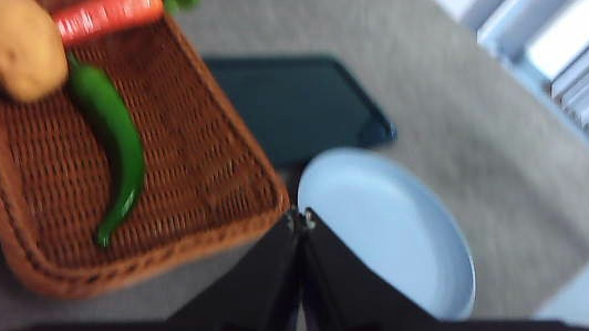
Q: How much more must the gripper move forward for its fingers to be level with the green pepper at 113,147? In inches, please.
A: Only counting the approach direction, the green pepper at 113,147 is forward of the fingertip plane by 9 in.
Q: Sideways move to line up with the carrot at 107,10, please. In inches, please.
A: Seen from the wrist camera, the carrot at 107,10 is offset from the fingertips by 7 in to the left.
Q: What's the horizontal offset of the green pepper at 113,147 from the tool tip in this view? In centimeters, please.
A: Measured left/right from the fingertips, the green pepper at 113,147 sits 14 cm to the left.
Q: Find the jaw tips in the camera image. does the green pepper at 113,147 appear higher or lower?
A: In the camera image, the green pepper at 113,147 appears higher than the jaw tips.
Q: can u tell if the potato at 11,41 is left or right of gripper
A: With respect to the fingers, the potato at 11,41 is located on the left.
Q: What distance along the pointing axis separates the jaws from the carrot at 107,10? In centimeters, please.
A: The along-axis distance from the fingertips to the carrot at 107,10 works out to 34 cm.
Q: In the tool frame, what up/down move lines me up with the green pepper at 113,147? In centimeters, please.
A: For the arm to point straight at the green pepper at 113,147, its up/down shift in the gripper's own frame is 8 cm down.
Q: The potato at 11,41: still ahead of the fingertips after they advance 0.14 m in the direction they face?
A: Yep.
